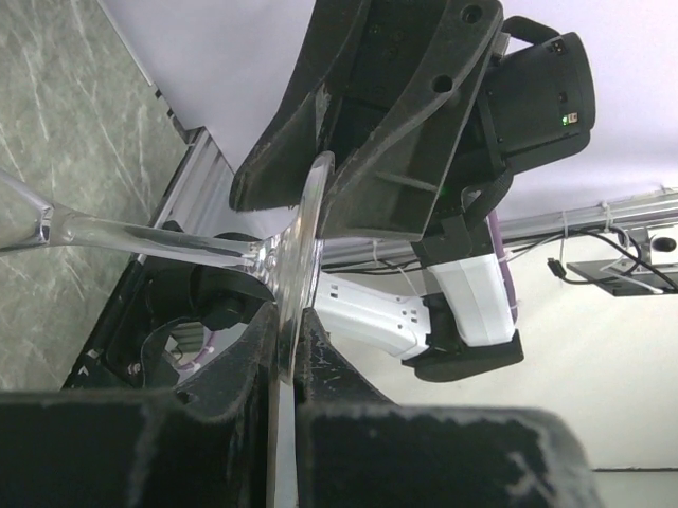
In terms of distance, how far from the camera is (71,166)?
0.422m

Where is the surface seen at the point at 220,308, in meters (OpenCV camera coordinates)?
(-0.113, 0.052, 0.431)

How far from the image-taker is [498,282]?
1.322ft

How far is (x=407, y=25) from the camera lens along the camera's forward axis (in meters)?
0.193

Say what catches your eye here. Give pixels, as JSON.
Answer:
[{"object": "stem", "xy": [149, 240]}]

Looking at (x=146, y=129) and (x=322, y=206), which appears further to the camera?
(x=146, y=129)

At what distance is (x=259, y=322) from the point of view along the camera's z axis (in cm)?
11.9

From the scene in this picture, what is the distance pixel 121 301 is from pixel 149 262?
0.196 ft

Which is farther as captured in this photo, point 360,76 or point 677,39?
point 677,39

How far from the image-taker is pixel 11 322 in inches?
13.34

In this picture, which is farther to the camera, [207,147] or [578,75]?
[207,147]

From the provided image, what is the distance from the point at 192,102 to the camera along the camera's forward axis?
2.112 ft

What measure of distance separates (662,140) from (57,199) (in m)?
0.727

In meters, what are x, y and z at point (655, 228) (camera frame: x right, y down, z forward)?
(0.462, -0.038, 0.694)

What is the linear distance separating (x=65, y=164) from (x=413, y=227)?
0.373 metres

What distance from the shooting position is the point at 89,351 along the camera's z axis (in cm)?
40.7

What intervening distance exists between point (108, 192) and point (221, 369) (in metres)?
0.443

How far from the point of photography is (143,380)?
0.455 m
